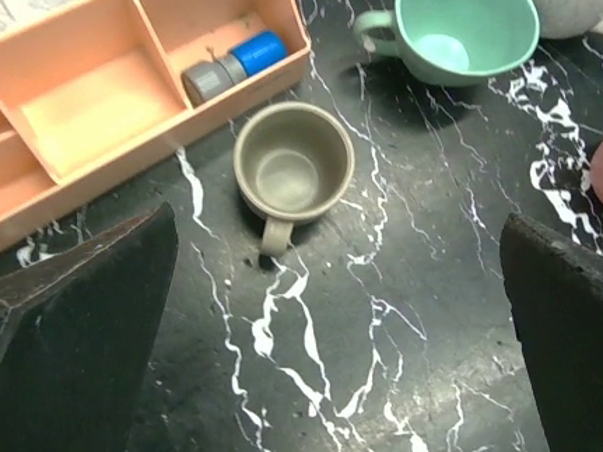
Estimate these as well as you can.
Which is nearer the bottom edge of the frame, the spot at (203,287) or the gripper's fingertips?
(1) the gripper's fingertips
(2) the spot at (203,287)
(2)
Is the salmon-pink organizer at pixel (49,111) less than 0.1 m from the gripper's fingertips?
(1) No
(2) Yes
(1)
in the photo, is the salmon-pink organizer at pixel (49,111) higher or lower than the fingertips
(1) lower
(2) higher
(2)
